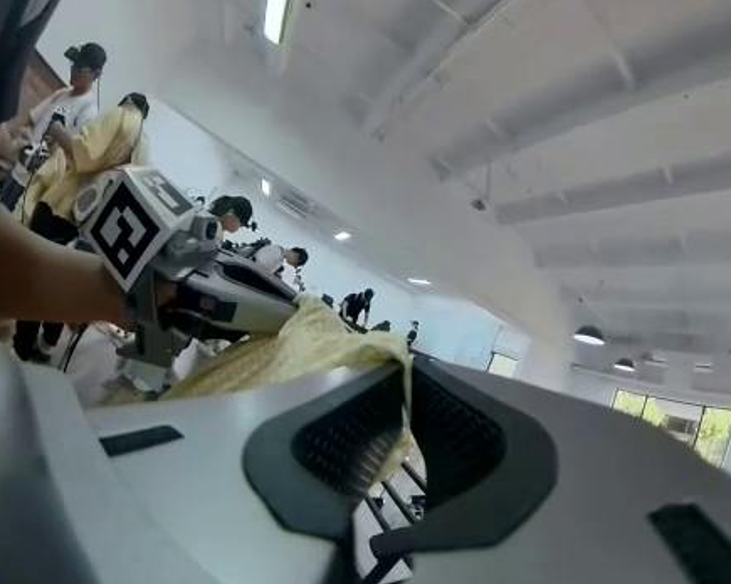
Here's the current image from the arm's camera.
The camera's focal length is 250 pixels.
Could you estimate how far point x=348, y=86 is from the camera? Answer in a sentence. The camera sees point x=348, y=86 at a depth of 8.4 ft.
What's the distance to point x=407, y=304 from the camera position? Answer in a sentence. Measured from the camera, point x=407, y=304 is 20.9 ft away.
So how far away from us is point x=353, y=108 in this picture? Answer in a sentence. The depth of point x=353, y=108 is 9.5 ft.
